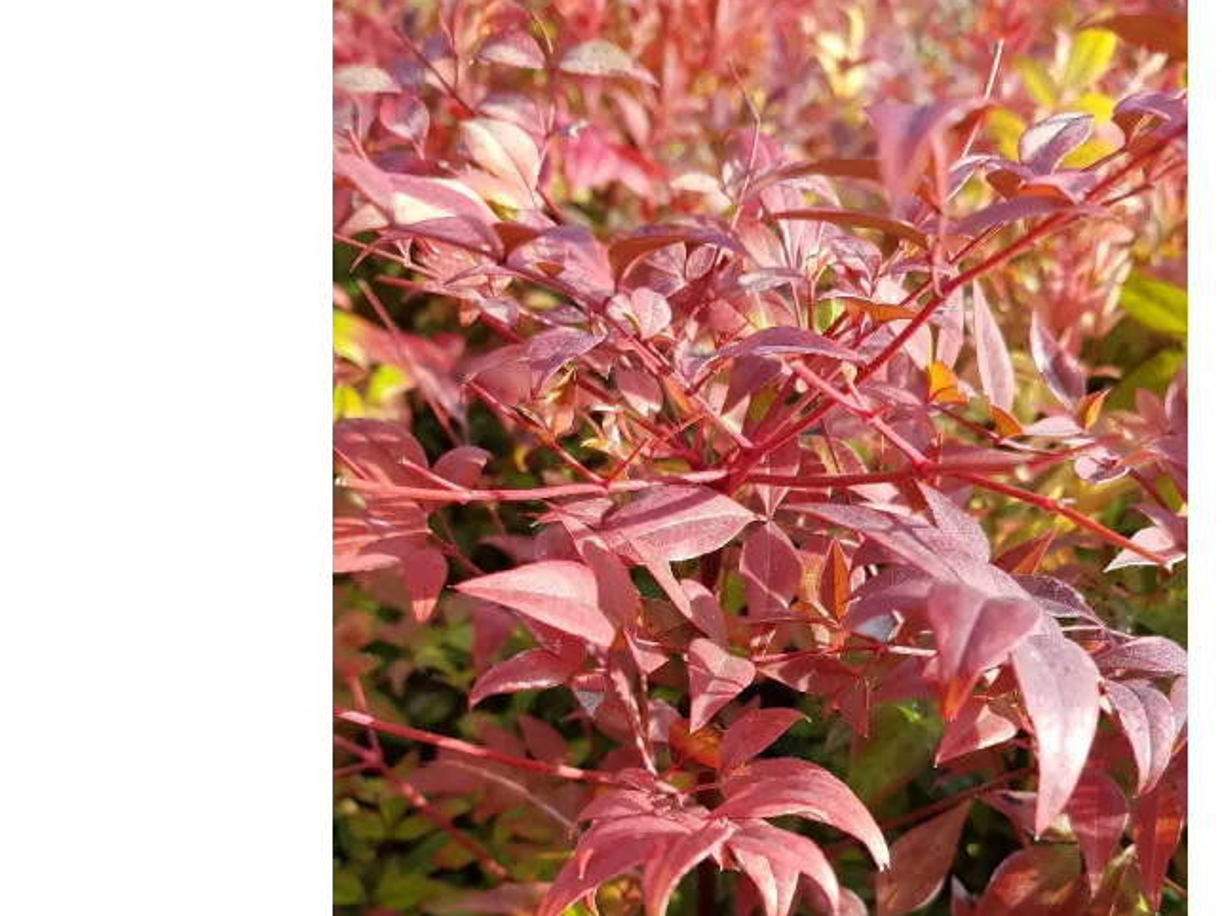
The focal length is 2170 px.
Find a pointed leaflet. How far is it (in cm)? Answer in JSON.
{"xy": [1057, 715], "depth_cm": 40.3}
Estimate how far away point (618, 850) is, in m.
0.44
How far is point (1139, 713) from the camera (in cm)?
45.7
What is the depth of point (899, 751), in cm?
66.2
